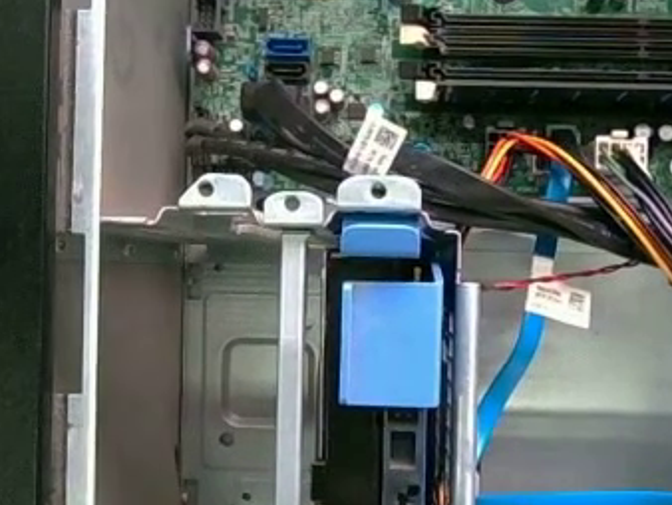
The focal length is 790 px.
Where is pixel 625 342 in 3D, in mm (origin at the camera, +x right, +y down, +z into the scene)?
(118, 37, 315)

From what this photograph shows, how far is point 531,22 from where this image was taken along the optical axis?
0.965 ft

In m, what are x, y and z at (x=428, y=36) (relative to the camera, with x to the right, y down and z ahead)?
(0.034, -0.079, 0.292)

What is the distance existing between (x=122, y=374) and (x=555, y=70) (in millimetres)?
185

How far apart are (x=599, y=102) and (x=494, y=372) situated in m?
0.11

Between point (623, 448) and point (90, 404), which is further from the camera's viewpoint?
point (623, 448)

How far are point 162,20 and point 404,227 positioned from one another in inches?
5.96

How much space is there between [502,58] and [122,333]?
16.7 cm

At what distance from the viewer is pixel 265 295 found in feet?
1.06

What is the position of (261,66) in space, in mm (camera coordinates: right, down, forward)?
(-28, -71, 307)

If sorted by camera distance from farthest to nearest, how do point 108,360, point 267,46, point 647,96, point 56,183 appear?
point 267,46 > point 647,96 > point 108,360 > point 56,183

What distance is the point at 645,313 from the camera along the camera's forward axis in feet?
1.03

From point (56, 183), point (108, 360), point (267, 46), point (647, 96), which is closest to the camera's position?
point (56, 183)

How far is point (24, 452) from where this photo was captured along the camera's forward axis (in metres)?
0.15

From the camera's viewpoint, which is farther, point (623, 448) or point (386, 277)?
point (623, 448)

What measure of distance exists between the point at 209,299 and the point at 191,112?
7.5 cm

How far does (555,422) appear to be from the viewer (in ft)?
1.03

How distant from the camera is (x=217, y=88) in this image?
1.006 ft

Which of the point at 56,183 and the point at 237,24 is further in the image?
the point at 237,24

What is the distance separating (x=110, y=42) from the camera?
22.2 centimetres

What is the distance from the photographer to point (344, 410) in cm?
16.8

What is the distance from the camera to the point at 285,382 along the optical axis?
16.8 centimetres
